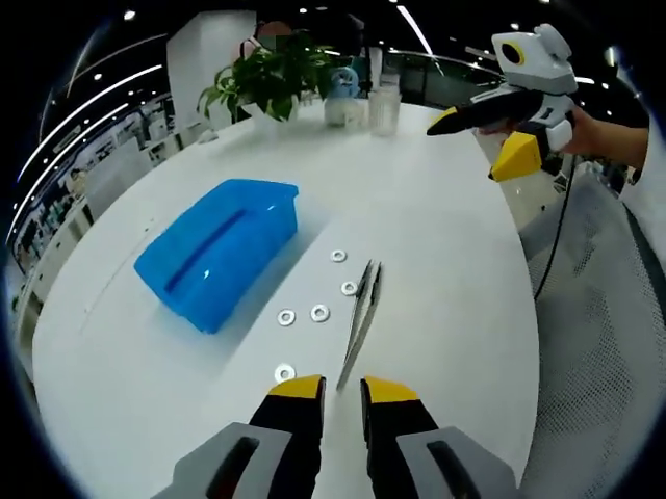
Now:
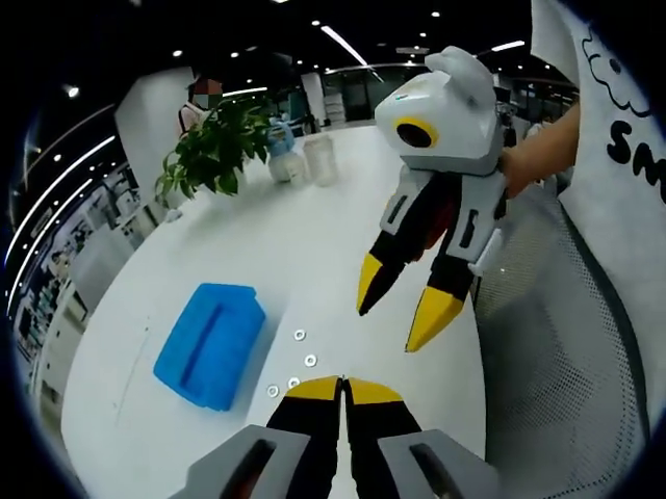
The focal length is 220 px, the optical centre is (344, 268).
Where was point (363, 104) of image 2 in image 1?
[419, 91]
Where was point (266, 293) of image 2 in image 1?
[305, 209]
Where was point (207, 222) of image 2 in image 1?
[245, 145]
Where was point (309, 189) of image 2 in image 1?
[363, 136]
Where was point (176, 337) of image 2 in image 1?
[179, 230]
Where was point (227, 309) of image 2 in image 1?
[250, 216]
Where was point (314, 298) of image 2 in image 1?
[362, 224]
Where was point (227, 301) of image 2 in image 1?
[253, 206]
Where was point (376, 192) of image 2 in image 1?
[434, 155]
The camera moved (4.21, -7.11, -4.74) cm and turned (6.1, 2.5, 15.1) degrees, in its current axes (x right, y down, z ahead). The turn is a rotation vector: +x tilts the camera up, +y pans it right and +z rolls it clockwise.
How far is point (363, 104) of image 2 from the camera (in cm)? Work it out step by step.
In image 1: (419, 91)
Lens distortion: too large to triangulate
Estimated depth ≈ 429.8 cm
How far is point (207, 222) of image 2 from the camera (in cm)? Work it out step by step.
In image 1: (245, 145)
Lens distortion: too large to triangulate
Estimated depth ≈ 59.3 cm
